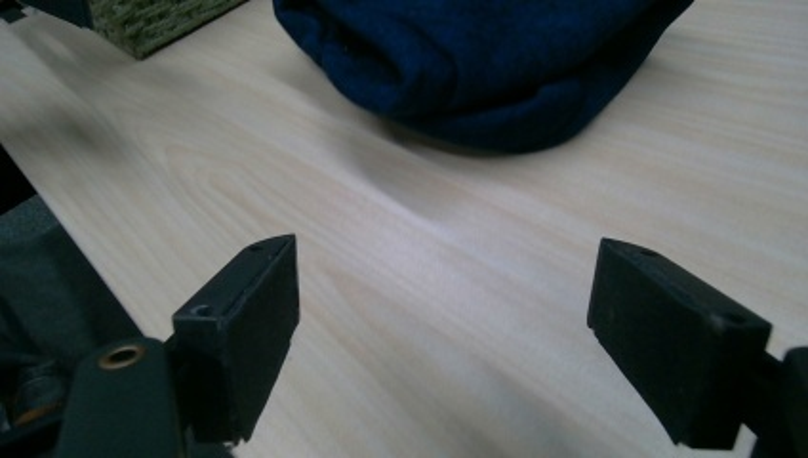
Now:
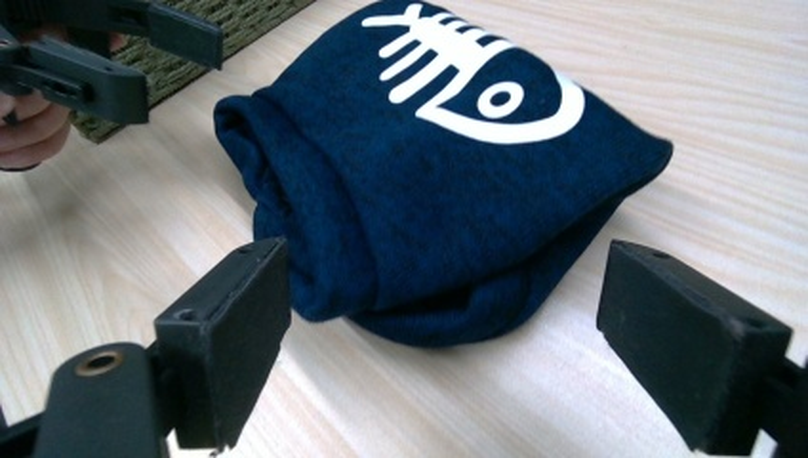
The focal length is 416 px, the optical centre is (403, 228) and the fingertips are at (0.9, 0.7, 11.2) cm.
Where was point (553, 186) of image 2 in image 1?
out of view
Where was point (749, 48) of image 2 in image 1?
out of view
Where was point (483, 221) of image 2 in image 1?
[546, 28]
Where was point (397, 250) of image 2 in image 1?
[472, 47]
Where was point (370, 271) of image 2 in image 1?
[450, 62]
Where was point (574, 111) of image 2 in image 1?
out of view
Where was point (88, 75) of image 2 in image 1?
out of view
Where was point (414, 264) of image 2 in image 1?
[488, 58]
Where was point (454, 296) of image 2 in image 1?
[523, 91]
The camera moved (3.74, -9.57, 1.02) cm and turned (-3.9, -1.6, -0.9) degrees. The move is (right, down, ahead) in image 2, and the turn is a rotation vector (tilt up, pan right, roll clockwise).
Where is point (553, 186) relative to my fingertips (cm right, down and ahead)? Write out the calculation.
In image 1: out of view, so can't triangulate
Estimated depth ≈ 15.7 cm
Right of the camera = (x - centre x) × depth / focal length = (553 - 403) × 15.7 / 416 = 5.7 cm
Down from the camera = (y - centre y) × depth / focal length = (186 - 228) × 15.7 / 416 = -1.6 cm
Offset = (right, down, depth) - fingertips = (5.7, -1.6, 15.7) - (0.9, 0.7, 11.2) = (4.8, -2.3, 4.5) cm
Is that point where the fingertips would close? no
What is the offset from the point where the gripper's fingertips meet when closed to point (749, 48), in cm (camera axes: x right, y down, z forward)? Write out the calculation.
In image 1: out of view, so can't triangulate
Estimated depth ≈ 24.5 cm
Right of the camera ≈ 20.6 cm
Down from the camera ≈ -10.7 cm
Offset = (right, down, depth) - fingertips = (20.6, -10.7, 24.5) - (0.9, 0.7, 11.2) = (19.7, -11.4, 13.3) cm
Is that point where the fingertips would close? no
